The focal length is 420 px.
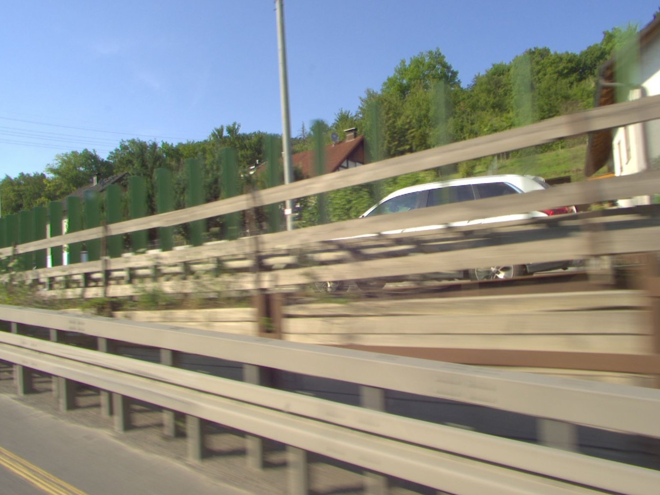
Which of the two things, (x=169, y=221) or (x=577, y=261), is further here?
(x=169, y=221)

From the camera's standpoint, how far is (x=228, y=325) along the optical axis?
13.9 ft

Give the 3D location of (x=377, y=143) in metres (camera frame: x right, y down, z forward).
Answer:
(0.44, -0.93, 3.89)

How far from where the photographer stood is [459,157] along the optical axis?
3.24 metres

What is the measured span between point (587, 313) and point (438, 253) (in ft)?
4.26

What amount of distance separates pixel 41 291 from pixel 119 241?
4.90 feet

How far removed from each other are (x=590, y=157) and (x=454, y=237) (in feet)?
3.95

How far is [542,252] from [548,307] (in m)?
0.39

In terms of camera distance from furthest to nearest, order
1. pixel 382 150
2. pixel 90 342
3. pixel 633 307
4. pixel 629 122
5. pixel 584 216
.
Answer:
pixel 90 342 → pixel 382 150 → pixel 584 216 → pixel 629 122 → pixel 633 307

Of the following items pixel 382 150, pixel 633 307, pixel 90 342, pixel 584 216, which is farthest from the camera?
pixel 90 342

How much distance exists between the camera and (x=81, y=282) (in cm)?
753

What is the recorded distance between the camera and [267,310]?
13.0ft

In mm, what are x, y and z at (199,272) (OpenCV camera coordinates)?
(-1413, 267, 4619)

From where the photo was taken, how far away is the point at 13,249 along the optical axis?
7.74 metres

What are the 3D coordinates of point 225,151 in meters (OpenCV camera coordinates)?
(-1.23, -1.10, 5.07)

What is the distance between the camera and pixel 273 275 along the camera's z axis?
4.85m

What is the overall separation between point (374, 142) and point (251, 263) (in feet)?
6.77

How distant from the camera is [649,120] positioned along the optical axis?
2512mm

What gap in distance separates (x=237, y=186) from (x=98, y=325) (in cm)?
207

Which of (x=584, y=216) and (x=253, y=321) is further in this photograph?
(x=253, y=321)

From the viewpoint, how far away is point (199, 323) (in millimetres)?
4478

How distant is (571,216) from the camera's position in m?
2.97

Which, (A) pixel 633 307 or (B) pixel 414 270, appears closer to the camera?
(A) pixel 633 307
